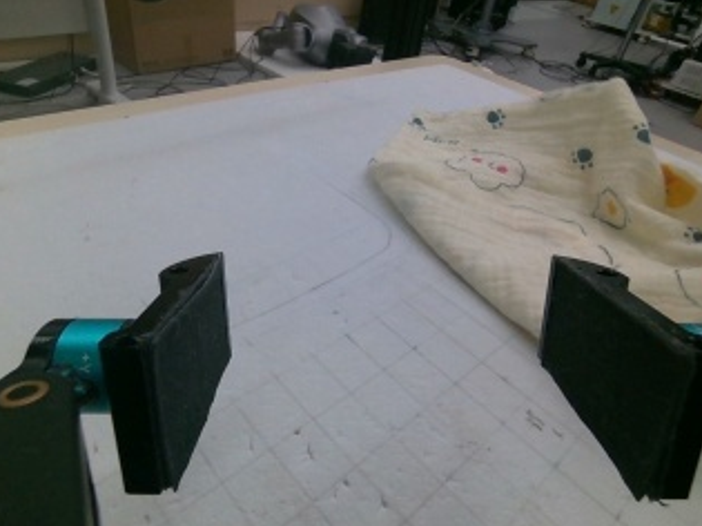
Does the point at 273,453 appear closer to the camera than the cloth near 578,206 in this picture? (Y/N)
Y
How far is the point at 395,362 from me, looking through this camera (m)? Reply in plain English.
Along the camera's viewing axis, the point at 395,362 is 0.212 metres out.
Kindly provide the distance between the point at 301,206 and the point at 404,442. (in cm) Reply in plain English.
Measured in 3D, the distance from the point at 301,206 to the point at 404,442 is 16.4 centimetres.
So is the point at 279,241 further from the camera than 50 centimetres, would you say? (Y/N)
N
